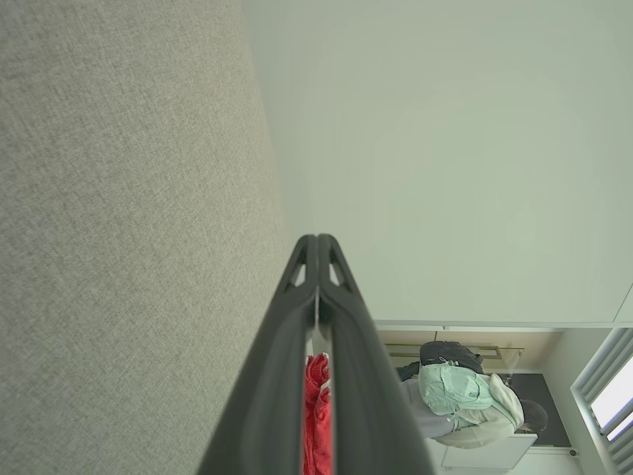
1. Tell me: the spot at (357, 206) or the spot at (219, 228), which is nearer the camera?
Closer: the spot at (219, 228)
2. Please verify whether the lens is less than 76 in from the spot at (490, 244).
Yes
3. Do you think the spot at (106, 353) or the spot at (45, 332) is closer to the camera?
Should be the spot at (45, 332).
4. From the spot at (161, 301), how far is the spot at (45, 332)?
About 2.6 in apart.
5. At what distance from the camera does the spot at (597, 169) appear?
About 25.2 in.
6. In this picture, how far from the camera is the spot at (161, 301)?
7.4 in or so.
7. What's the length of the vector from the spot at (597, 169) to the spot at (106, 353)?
Somewhere around 33.1 in.
